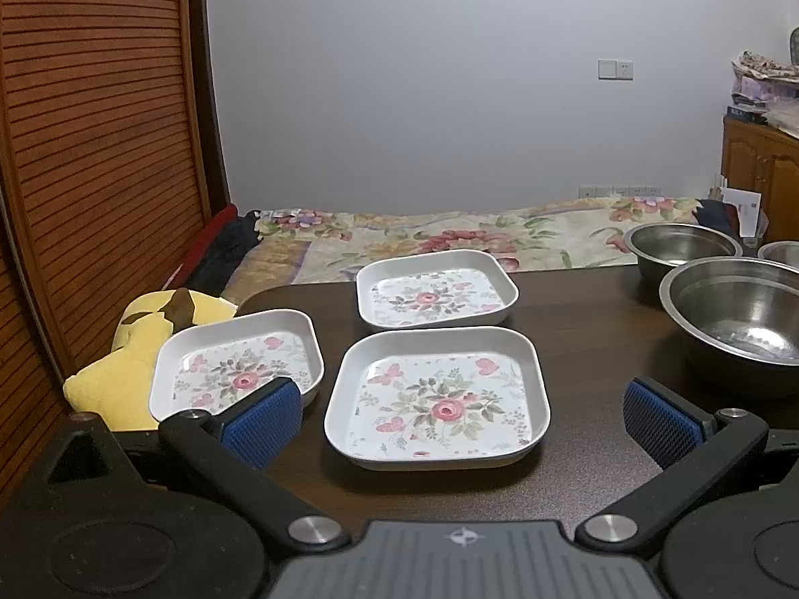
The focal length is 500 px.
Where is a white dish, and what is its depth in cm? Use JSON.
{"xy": [460, 286], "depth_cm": 54.2}
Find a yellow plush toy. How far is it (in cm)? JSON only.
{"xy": [112, 387], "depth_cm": 45.1}
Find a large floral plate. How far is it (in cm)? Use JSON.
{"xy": [210, 365], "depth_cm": 41.3}
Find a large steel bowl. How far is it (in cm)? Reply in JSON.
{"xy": [764, 326], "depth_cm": 40.7}
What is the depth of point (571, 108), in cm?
223.1
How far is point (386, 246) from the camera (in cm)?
139.0
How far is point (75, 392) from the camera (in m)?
0.428
